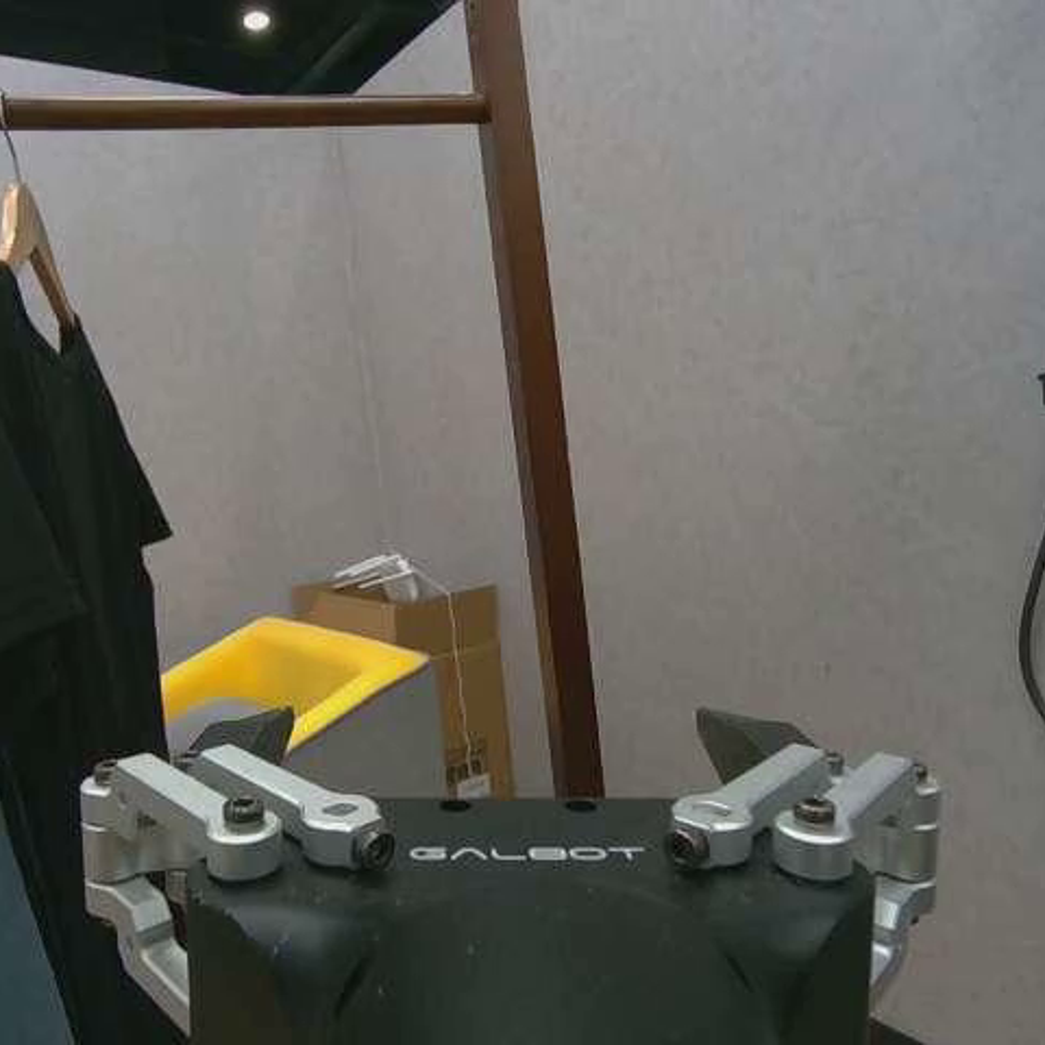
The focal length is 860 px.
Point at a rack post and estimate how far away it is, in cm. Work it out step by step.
Location: (549, 458)
Endpoints: (509, 401), (563, 394)
Size in the image = √((563 − 509)² + (401 − 394)²) = 54 px
Actual size ≈ 4.8 cm
Depth = focal length × actual size ÷ size in the image = 860 × 4.8 ÷ 54 = 76.4 cm
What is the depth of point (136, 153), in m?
2.264
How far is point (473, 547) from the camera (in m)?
2.306
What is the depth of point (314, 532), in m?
2.567
